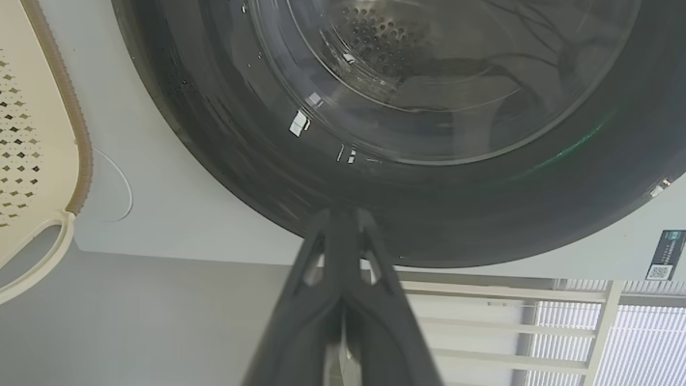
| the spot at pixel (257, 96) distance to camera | 378 mm |
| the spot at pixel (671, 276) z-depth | 448 mm |
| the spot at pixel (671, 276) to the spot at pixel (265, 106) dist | 414 mm |
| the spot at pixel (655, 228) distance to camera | 418 mm |
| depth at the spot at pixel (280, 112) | 387 mm |
